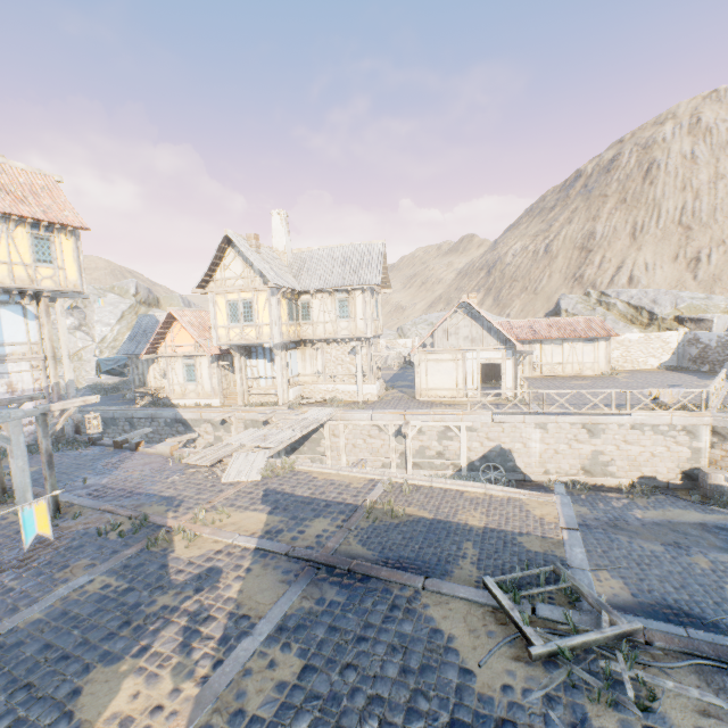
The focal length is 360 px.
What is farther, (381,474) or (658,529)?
(658,529)

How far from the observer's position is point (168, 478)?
11930 mm

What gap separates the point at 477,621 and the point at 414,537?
2448 mm

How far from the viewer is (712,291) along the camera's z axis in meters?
44.3

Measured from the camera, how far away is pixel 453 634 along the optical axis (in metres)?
5.44

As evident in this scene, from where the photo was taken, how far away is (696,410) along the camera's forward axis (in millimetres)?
16047

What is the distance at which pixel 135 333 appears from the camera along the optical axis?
28.3 metres

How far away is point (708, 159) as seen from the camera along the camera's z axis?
6134cm

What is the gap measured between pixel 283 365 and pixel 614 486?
1812 cm

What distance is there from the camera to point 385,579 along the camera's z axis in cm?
665

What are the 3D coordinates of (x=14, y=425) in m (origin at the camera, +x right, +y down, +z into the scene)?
(-8.55, 1.52, 8.90)

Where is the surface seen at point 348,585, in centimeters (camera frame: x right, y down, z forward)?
(-28, 400, 658)

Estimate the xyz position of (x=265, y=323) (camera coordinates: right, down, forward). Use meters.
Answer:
(-5.44, -2.23, 20.12)

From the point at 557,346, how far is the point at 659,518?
1666 centimetres

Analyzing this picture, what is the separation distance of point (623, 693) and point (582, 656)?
0.53 metres

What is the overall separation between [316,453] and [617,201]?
251 ft

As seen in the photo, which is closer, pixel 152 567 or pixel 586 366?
pixel 152 567

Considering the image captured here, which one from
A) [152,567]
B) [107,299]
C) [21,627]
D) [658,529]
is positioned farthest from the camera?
[107,299]

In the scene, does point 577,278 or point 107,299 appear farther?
point 577,278

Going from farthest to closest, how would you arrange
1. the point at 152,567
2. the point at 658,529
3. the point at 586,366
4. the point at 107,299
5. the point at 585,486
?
the point at 107,299 > the point at 586,366 > the point at 585,486 > the point at 658,529 > the point at 152,567

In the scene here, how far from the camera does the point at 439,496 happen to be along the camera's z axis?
9828mm

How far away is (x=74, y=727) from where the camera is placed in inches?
173

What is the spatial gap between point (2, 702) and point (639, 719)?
7.89 meters
